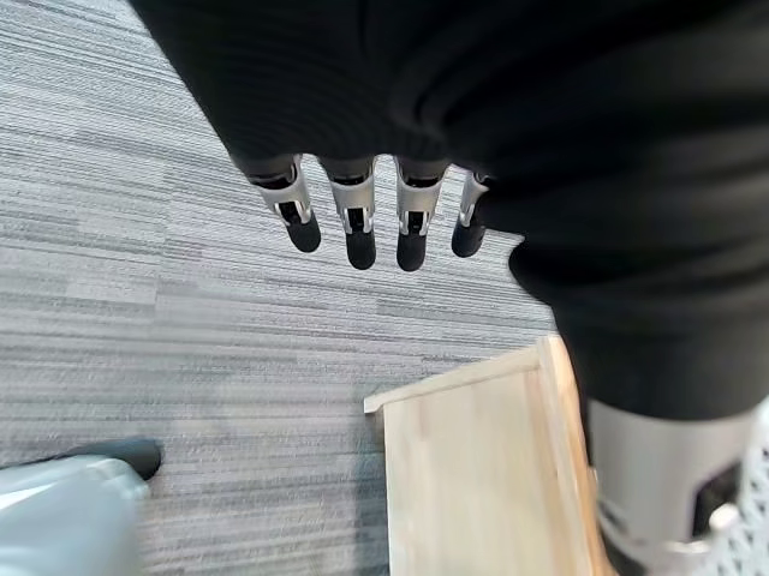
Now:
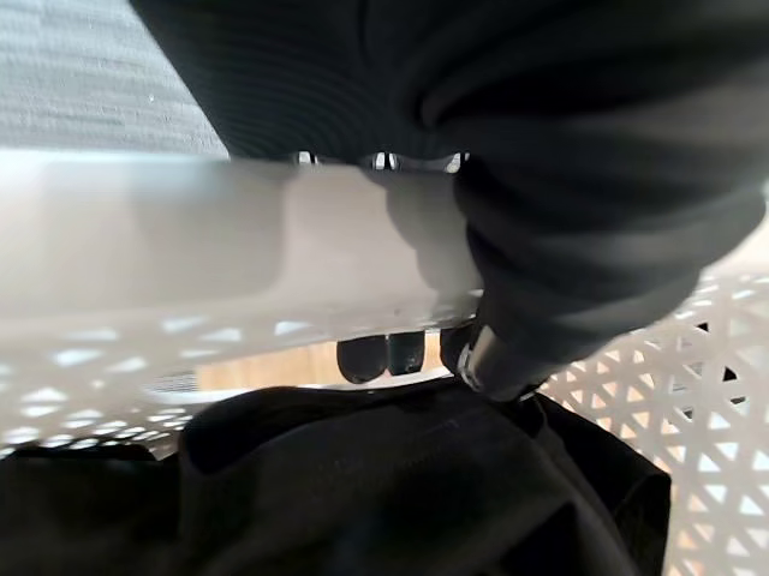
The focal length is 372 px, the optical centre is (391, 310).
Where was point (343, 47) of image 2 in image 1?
on the gripper
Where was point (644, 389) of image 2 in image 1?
out of view
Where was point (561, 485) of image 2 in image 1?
out of view
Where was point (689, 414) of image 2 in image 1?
out of view
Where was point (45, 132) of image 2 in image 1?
hidden
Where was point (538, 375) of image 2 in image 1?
on the gripper
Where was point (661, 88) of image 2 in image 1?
on the gripper
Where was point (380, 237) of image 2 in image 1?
out of view
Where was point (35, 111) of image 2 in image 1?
hidden
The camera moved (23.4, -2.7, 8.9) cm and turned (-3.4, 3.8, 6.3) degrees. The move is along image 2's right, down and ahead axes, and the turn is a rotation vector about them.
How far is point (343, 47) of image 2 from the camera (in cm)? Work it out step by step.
Same point in image 1: it moves with the camera, so can't triangulate
Estimated depth ≈ 5.1 cm
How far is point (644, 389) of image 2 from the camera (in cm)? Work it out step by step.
Same point in image 1: out of view, so can't triangulate
Estimated depth ≈ 17.9 cm
